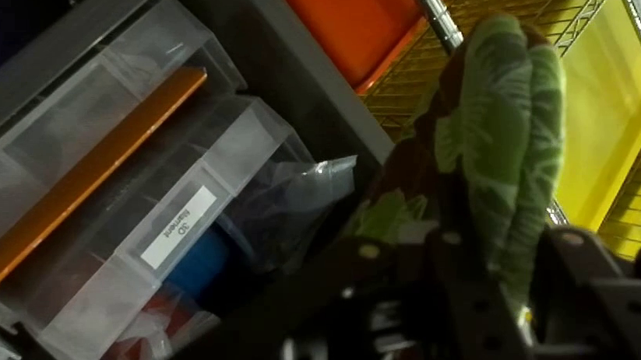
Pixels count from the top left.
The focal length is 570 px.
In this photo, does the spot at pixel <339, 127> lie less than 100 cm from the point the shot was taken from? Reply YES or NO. YES.
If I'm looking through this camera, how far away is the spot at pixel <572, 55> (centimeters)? ~76.3 cm.
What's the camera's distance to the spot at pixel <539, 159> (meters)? ~0.125 m.
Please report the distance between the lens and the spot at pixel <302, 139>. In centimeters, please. ~57.5 cm.
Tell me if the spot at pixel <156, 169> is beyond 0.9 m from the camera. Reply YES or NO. NO.
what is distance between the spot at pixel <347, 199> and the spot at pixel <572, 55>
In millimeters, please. ~414 mm.
